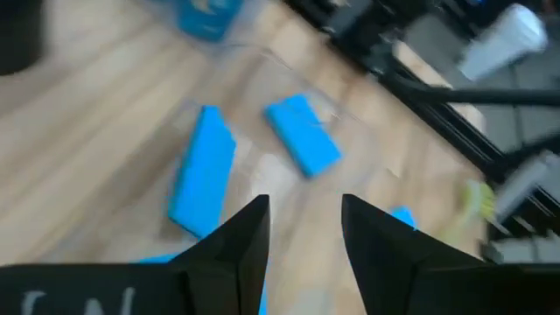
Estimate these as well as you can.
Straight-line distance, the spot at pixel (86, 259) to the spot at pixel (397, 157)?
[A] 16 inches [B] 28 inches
[A]

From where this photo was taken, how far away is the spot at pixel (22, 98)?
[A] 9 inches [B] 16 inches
[A]

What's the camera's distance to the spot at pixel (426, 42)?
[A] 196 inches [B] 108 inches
[B]

